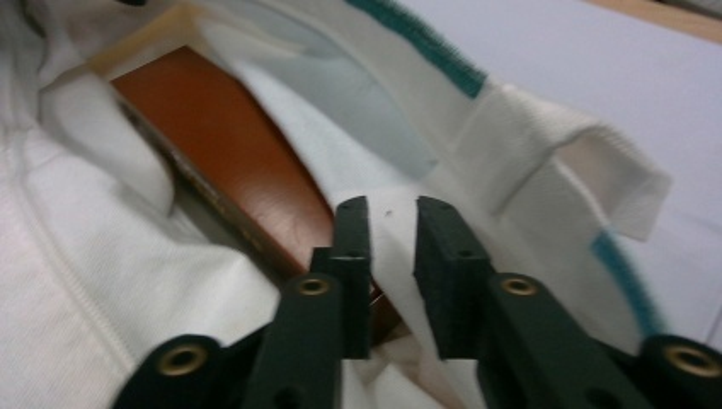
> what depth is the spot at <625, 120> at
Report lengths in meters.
approximately 0.244 m
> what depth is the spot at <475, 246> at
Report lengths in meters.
approximately 0.079 m
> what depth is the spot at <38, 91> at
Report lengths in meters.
approximately 0.204 m
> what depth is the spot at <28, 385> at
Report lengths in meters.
approximately 0.118 m
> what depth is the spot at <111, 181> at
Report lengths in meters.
approximately 0.170 m
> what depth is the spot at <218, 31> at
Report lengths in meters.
approximately 0.208 m
